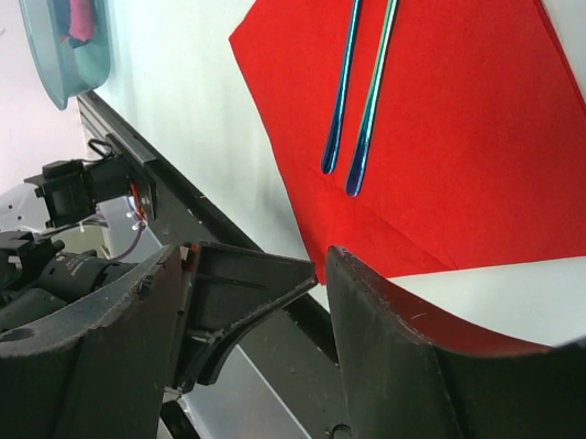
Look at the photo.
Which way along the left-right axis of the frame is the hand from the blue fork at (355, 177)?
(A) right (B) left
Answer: B
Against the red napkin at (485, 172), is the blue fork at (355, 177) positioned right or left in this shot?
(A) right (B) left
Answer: B
